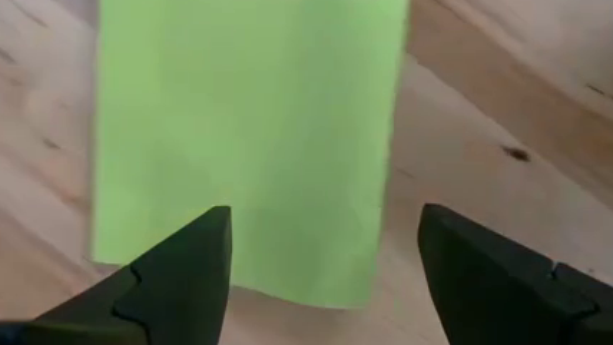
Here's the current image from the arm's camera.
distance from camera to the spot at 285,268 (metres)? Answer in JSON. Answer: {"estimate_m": 0.135}
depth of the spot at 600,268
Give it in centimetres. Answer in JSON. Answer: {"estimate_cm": 13.6}
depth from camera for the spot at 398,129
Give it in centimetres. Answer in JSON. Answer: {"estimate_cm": 12.8}
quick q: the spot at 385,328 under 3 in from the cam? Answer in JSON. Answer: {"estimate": false}
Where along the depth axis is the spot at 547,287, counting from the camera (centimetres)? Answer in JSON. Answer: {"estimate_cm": 7.1}
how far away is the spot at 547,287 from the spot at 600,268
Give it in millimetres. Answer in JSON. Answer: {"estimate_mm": 81}
